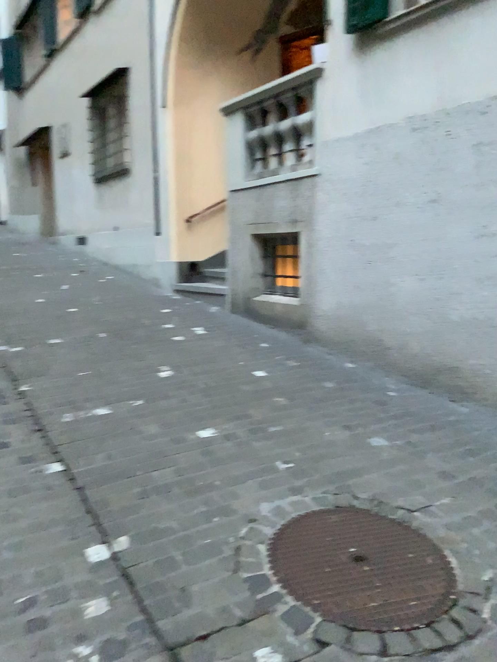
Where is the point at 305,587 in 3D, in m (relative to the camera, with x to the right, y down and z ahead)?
(0.21, 0.96, 2.00)

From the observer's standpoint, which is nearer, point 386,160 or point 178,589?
point 178,589

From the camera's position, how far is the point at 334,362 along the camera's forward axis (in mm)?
4637

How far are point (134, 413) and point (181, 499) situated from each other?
1.05 meters

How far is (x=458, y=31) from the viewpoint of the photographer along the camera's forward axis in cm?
372

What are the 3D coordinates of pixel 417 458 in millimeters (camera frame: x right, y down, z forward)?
(928, 735, 3016)

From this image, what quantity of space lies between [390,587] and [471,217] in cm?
259

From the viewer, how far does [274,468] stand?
9.39ft

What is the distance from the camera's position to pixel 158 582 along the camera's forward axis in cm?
200

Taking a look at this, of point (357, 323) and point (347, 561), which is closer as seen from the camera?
point (347, 561)

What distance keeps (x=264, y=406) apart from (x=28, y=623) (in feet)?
6.93

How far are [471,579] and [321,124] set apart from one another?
13.2 feet

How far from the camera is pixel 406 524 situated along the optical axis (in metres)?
2.40

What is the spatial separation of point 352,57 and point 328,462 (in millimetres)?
3403

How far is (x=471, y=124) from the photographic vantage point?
3.68m

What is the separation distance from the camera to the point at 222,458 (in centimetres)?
295

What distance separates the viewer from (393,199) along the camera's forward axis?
14.0 ft

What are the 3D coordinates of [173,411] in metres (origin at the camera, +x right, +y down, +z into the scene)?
(-0.48, 0.56, 3.54)

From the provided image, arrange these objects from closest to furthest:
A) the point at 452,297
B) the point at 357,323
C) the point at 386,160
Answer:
the point at 452,297 → the point at 386,160 → the point at 357,323

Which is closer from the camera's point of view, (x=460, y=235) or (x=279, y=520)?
(x=279, y=520)

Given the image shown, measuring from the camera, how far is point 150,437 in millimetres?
3176

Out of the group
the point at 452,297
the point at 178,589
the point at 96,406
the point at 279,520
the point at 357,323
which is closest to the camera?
the point at 178,589

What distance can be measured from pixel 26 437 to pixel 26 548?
109cm
